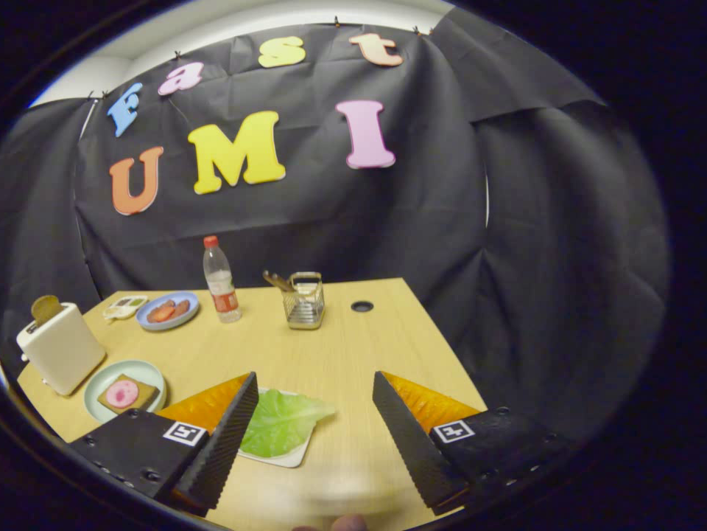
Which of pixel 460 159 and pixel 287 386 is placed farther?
pixel 460 159

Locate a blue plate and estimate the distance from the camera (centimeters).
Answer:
(168,310), 49.8 centimeters

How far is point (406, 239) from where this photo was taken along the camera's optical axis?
0.827m

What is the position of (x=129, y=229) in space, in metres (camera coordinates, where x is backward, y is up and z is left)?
(-0.654, 0.189, 0.939)

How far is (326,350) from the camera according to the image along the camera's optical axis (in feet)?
1.353

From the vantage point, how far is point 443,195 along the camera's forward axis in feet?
2.509

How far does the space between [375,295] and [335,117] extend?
2.216ft

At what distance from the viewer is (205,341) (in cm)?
42.4

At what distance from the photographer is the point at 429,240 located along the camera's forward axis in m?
0.828

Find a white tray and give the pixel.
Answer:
(290, 457)

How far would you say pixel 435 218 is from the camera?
796 millimetres

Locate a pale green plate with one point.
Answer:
[97,383]

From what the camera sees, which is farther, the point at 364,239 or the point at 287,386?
the point at 364,239

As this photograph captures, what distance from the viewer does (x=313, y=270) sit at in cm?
83.7

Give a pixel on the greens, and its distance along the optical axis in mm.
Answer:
[281,422], 228 mm

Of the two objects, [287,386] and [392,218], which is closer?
[287,386]

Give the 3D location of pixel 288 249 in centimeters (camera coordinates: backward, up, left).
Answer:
(-79.9, 6.4, 22.4)

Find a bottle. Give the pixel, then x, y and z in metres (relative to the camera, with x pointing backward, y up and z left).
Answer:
(221, 280), at (-0.472, -0.038, 0.294)

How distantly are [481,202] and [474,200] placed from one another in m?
0.031

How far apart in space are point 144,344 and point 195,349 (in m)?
0.172

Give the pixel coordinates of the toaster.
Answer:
(60, 346)

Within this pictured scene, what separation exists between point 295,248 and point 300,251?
19mm

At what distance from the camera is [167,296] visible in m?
0.586
